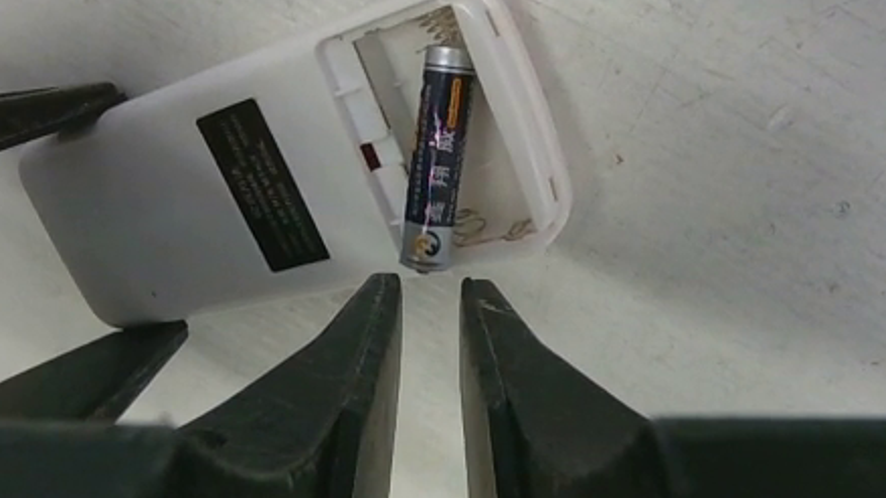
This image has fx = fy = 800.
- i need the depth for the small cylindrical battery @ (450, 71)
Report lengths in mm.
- 147 mm.
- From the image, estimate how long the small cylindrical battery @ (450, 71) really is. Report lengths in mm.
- 45 mm.
